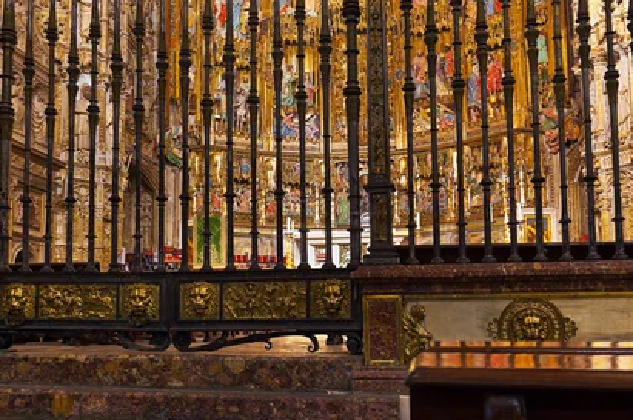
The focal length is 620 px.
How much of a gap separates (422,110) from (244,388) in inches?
482

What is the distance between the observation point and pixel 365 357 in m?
3.51

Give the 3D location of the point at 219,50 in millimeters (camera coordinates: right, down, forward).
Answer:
(-2379, -3929, 15565)

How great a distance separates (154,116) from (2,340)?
11538 mm

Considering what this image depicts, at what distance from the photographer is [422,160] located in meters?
14.8

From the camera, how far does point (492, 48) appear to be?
45.1ft

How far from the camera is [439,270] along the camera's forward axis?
3.50 metres

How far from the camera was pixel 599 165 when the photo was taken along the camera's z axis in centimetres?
1169

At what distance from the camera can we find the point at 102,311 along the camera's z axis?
4042 millimetres

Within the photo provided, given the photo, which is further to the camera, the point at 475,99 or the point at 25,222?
the point at 475,99

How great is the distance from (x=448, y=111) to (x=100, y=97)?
25.8 ft

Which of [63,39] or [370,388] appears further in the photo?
[63,39]

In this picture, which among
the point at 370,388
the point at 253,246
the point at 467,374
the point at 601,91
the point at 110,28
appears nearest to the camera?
the point at 467,374

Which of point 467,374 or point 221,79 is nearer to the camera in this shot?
point 467,374

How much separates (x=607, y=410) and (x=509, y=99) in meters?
2.85

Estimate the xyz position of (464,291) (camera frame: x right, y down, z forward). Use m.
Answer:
(0.84, 0.46, 3.49)

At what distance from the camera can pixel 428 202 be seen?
14487mm

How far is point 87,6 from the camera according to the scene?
45.7 ft

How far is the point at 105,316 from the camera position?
404cm

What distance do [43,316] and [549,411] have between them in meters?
3.68

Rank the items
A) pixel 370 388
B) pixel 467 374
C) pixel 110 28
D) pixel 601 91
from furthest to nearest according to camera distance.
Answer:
pixel 110 28, pixel 601 91, pixel 370 388, pixel 467 374

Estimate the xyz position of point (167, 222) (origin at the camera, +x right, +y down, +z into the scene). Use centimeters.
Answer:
(-356, 30, 1497)

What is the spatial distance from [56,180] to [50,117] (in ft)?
29.7
